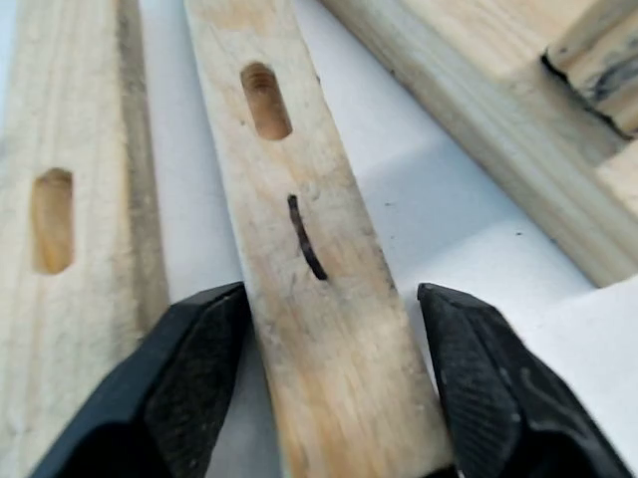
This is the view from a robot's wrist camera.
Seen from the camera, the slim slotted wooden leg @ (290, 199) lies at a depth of 9 cm.
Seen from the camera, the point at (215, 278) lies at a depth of 10 cm.
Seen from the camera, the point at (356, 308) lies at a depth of 8 cm.
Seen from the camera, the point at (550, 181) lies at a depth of 10 cm.
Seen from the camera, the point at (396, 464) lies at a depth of 7 cm.
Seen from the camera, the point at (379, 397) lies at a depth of 7 cm.
